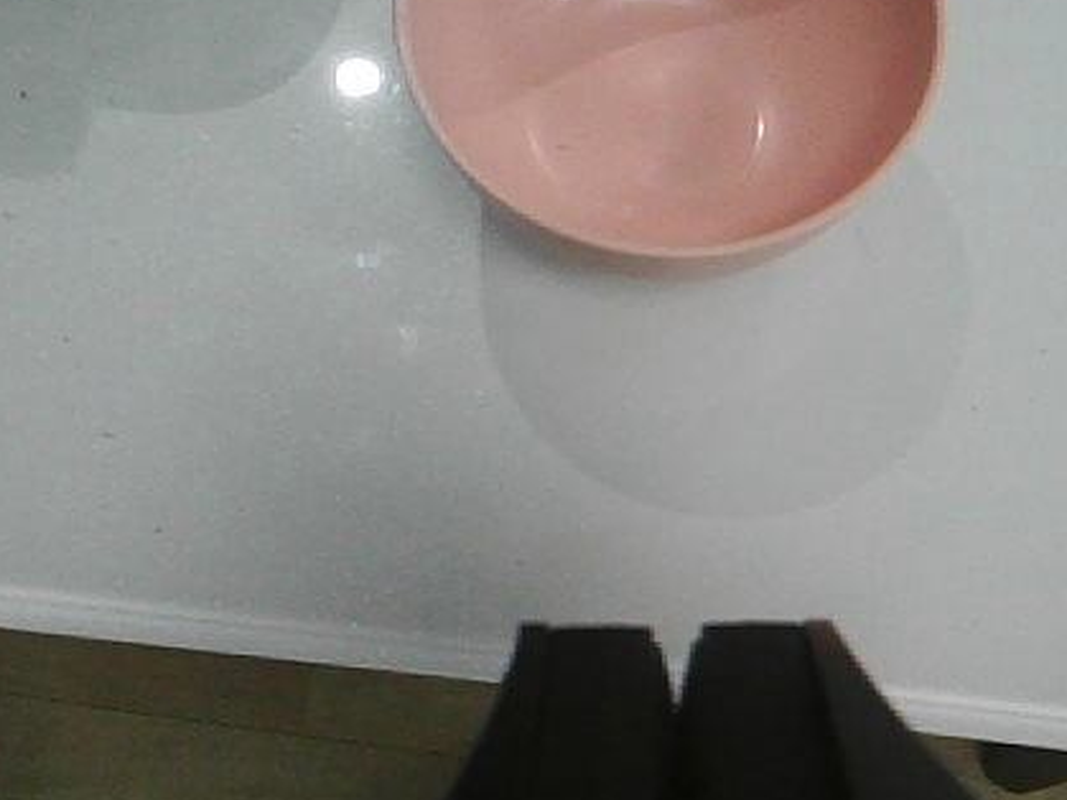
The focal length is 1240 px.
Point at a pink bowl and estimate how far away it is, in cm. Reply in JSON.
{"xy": [671, 24], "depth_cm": 35.6}
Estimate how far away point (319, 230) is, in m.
0.35
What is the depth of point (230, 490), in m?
0.32
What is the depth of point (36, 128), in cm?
35.2
